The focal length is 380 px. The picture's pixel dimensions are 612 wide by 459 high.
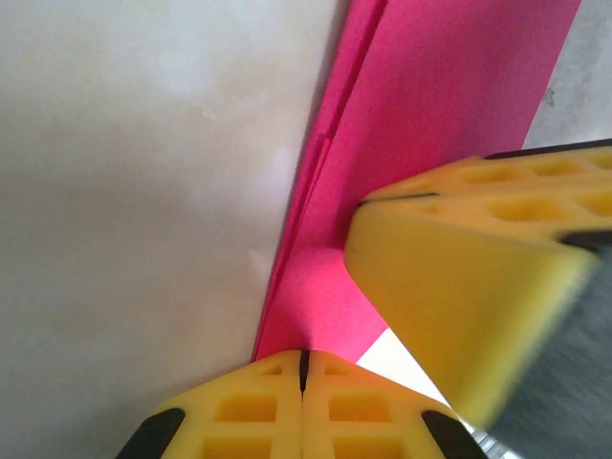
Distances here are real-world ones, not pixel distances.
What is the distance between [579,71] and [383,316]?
0.411 feet

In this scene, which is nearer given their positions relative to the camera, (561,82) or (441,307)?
(441,307)

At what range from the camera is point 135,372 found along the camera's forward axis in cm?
6.6

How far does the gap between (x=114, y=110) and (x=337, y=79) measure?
0.04m

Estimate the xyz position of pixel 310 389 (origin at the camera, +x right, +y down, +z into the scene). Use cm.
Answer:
(0.2, 2.9, 7.0)

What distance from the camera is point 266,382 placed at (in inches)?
2.90

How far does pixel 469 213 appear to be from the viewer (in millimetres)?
63

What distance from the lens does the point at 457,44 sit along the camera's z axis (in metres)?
0.08

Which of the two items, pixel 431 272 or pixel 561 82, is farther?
pixel 561 82

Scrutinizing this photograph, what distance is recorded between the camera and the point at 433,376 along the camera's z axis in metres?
0.06

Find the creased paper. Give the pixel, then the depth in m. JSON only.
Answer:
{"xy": [421, 115], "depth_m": 0.083}

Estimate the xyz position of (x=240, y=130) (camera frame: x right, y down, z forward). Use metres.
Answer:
(-0.010, -0.017, 0.061)

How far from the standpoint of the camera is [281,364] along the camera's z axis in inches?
3.21

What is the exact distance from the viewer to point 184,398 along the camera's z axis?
0.223 ft

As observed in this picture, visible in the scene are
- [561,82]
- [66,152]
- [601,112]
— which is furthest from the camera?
[601,112]

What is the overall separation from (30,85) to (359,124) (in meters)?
0.05

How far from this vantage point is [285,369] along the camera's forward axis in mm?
79
